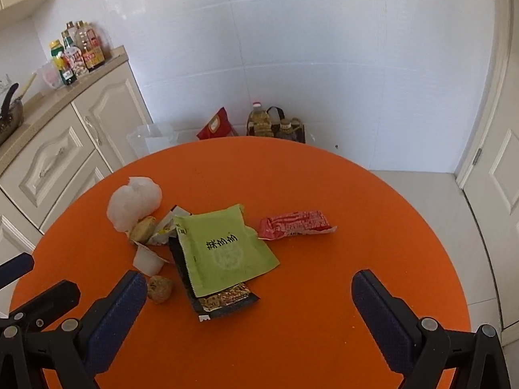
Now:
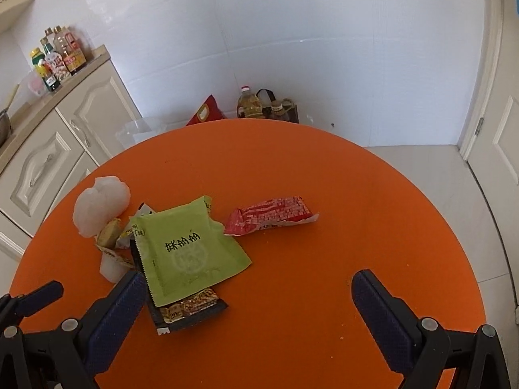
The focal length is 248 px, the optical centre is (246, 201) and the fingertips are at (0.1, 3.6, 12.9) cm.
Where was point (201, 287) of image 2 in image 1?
[236, 281]
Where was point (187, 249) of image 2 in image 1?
[225, 248]
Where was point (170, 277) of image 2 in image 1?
[210, 272]
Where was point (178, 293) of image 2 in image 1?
[216, 286]
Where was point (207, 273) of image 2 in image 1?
[242, 269]
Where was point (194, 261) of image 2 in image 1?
[231, 259]
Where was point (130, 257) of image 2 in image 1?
[167, 253]
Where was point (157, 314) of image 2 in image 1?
[196, 303]
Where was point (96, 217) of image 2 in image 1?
[132, 214]
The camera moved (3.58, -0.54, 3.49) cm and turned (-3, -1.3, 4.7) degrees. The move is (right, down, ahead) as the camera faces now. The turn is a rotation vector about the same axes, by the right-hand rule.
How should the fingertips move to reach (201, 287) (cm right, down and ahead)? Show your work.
Match in image 1: (236, 281)
Lens distortion: small
With the camera's turn undone = (236, 281) rotated by (3, 1.3, -4.7) degrees = (248, 267)
Disparity in x = 248 - 201 = 47 px
Pixels from centre = 248 - 246 = 2 px
Depth = (focal length * move right - pixels from centre * move ahead) / disparity = (248 * 3.58 - 2 * 3.49) / 47 = (887.84 - 6.98) / 47 = 880.86 / 47 = 18.7 cm
Right of the camera: about -3.6 cm
Down from the camera: about 6.8 cm
Offset = (right, down, depth) - fingertips = (-3.6, 6.8, 18.7) - (0.1, 3.6, 12.9) = (-3.7, 3.2, 5.8) cm
If I closed now, would that point be between the fingertips? no
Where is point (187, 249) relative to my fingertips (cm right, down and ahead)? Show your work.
Match in image 1: (225, 248)
Lens distortion: small
With the camera's turn undone = (225, 248) rotated by (3, 1.3, -4.7) degrees = (234, 236)
Disparity in x = 234 - 187 = 47 px
Pixels from centre = 234 - 246 = -12 px
Depth = (focal length * move right - pixels from centre * move ahead) / disparity = (248 * 3.58 - (-12) * 3.49) / 47 = (887.84 - (-41.88)) / 47 = 929.72 / 47 = 19.8 cm
Right of the camera: about -4.9 cm
Down from the camera: about 4.0 cm
Offset = (right, down, depth) - fingertips = (-4.9, 4.0, 19.8) - (0.1, 3.6, 12.9) = (-5.0, 0.4, 6.9) cm
If I closed now, would that point be between the fingertips? no
